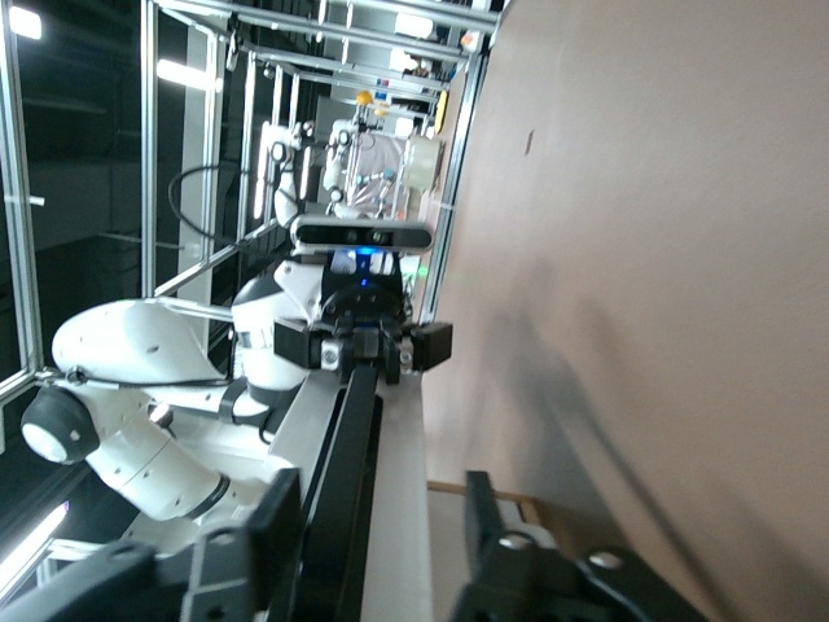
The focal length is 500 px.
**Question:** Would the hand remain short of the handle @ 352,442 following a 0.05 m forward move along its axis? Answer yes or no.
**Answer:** No

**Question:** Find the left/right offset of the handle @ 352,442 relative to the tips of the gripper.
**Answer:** Around 1.5 cm left.

